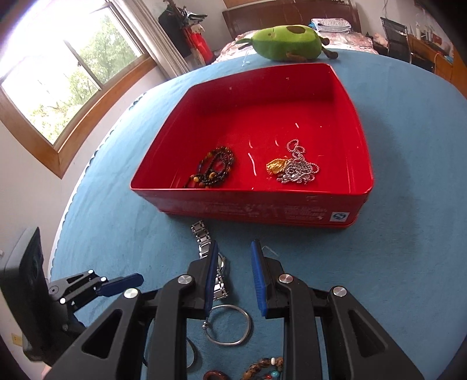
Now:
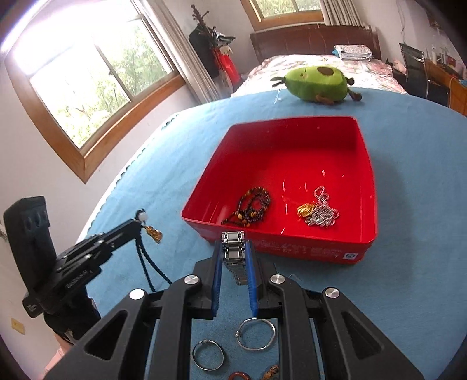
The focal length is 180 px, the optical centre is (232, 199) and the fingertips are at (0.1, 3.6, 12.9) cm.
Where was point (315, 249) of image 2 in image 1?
[291, 209]
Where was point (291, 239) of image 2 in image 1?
[259, 199]
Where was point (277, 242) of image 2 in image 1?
[242, 205]
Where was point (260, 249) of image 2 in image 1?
[220, 216]
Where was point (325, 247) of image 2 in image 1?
[303, 205]
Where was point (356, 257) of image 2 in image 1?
[347, 219]
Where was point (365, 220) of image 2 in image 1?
[354, 170]
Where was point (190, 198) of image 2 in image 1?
[140, 167]
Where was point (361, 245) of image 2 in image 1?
[353, 199]
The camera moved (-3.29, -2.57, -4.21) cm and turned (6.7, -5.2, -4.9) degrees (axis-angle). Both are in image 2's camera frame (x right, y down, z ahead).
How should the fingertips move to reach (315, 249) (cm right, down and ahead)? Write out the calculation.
In image 1: (291, 209)
Lens distortion: too large to triangulate
Estimated depth ≈ 17.3 cm
Right of the camera ≈ 8.9 cm
Down from the camera ≈ 5.4 cm
From the fingertips = (right, down, depth) - fingertips = (8.9, 5.4, 17.3) - (0.1, 3.6, 12.9) = (8.8, 1.8, 4.4) cm
Would closing now pinch that exact spot? no
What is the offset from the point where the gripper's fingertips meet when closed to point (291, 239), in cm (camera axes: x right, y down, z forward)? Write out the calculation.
In image 1: (259, 199)
Lens distortion: too large to triangulate
Estimated depth ≈ 17.3 cm
Right of the camera ≈ 6.0 cm
Down from the camera ≈ 4.1 cm
From the fingertips = (right, down, depth) - fingertips = (6.0, 4.1, 17.3) - (0.1, 3.6, 12.9) = (5.9, 0.5, 4.4) cm
Would closing now pinch that exact spot? no
